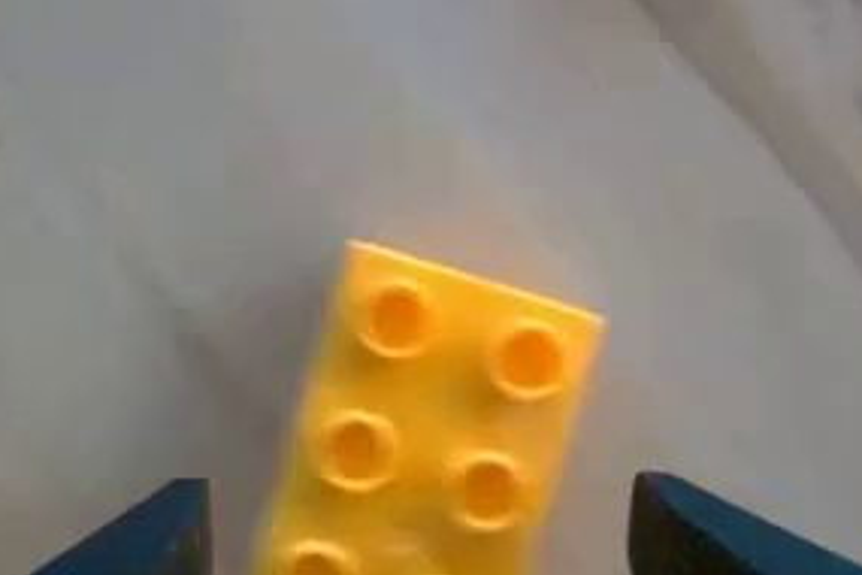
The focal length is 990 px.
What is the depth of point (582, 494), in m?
0.14
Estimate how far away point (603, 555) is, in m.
0.14
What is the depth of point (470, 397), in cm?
11.3
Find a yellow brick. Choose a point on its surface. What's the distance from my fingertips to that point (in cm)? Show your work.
Where the fingertips would meet: pixel (434, 513), depth ≈ 10.9 cm
Yellow brick: pixel (409, 455), depth ≈ 11.3 cm
Ahead = object depth - fingertip depth = 11.3 - 10.9 = 0.4 cm
Right of the fingertips ≈ -0.2 cm
Down from the fingertips ≈ -0.6 cm
Distance = sqrt(ahead^2 + right^2 + down^2) = sqrt(0.4^2 + (-0.2)^2 + (-0.6)^2) = 0.7 cm
